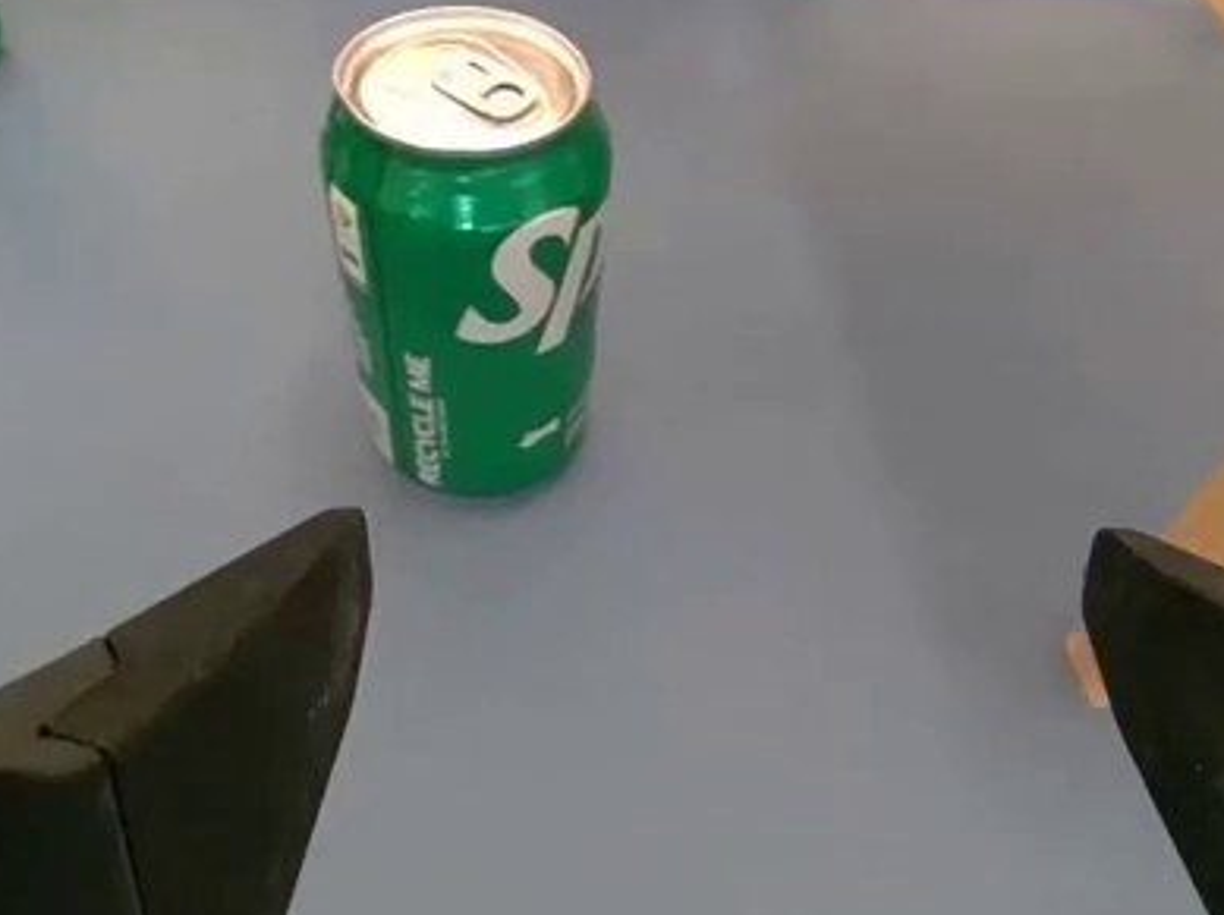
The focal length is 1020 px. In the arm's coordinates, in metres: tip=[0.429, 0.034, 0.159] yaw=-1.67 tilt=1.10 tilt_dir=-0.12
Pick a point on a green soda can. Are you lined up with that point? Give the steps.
Green soda can: at (467, 253)
Where the gripper would land if lowered straight down: below the picture
Error right in the picture ~ -0.046 m
Error up in the picture ~ 0.109 m
Picture right, in the arm's axes = (cos(yaw), sin(yaw)) = (cos(-1.67), sin(-1.67)) = (-0.099, -0.995)
Picture up, in the arm's axes = (-sin(yaw), cos(yaw)) = (0.995, -0.099)
Move = error right * picture right + error up * picture up = -0.046 * (-0.099, -0.995) + 0.109 * (0.995, -0.099) = (0.113, 0.035) m
Target = tip + move = (0.429, 0.034) + (0.113, 0.035) = (0.542, 0.069) m
Distance to move = sqrt(0.113**2 + 0.035**2) = 0.118 m
Lined up (within 0.02 m)? 0.118 >= 0.02, so no
